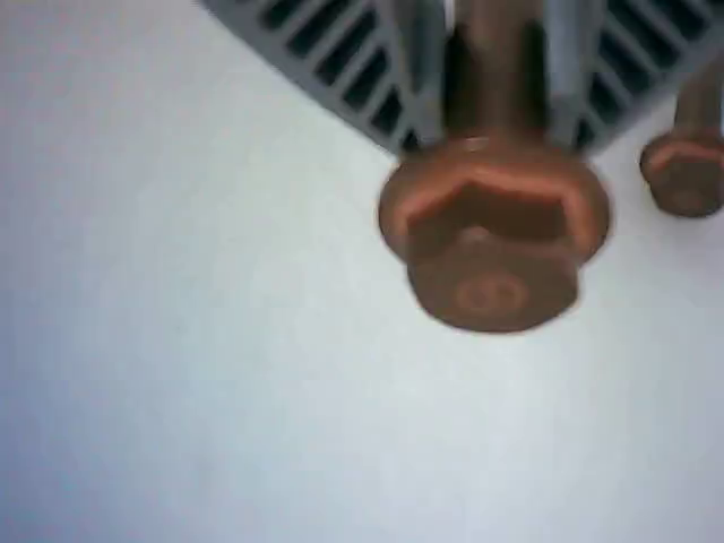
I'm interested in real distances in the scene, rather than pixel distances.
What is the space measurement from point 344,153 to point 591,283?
0.108 m

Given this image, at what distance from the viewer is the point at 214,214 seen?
222 millimetres

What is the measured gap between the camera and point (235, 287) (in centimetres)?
23.2

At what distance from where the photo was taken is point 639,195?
185mm

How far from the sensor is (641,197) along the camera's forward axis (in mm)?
185

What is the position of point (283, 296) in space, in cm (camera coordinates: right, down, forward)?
(-3.5, 1.1, 22.8)

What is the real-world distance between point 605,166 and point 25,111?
0.787 feet

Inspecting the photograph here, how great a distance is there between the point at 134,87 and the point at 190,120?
0.027 m

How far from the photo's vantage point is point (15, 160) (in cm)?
23.1

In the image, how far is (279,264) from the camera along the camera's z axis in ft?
0.733

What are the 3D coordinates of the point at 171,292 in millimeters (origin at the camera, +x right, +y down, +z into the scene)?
(-89, 9, 239)

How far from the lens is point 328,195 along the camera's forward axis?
0.686 feet

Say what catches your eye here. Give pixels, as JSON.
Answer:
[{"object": "bolt", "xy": [493, 232]}]

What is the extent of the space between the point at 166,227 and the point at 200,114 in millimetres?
53

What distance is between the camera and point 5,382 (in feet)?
0.899
